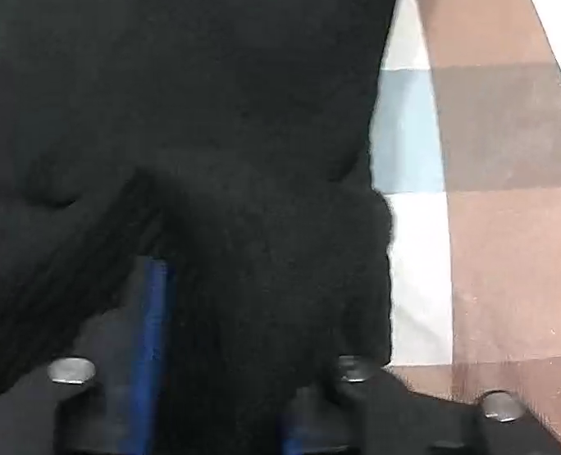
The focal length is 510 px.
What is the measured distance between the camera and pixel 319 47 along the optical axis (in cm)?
23.2

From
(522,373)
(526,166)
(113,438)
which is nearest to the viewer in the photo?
(113,438)

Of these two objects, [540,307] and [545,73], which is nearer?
[540,307]

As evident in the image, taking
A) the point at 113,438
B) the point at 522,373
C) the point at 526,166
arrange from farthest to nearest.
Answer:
the point at 526,166 > the point at 522,373 > the point at 113,438

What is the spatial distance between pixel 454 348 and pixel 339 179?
8.2cm

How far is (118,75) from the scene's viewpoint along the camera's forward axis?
242mm

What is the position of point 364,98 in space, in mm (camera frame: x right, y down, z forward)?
(39, -57, 222)

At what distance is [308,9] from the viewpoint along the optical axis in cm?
24.0

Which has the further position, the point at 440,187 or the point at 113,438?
the point at 440,187

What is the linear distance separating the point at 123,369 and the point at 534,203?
0.559 ft

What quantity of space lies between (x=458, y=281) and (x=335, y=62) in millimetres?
117

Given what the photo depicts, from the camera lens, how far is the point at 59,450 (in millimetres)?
65

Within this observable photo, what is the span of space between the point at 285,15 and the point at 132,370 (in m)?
0.21

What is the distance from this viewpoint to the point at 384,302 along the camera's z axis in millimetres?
177

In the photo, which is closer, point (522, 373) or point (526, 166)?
point (522, 373)

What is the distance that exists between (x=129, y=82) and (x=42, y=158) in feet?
0.20

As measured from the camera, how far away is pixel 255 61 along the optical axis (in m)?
0.23

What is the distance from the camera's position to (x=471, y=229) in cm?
19.0

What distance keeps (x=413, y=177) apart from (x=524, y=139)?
5.5 centimetres

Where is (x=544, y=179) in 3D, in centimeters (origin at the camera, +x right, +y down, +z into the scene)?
(11.2, -1.6, 19.1)

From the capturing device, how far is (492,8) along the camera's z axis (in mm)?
239

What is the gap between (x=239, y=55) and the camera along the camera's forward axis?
0.23m

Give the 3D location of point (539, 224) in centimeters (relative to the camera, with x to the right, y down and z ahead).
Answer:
(10.5, 0.2, 18.4)
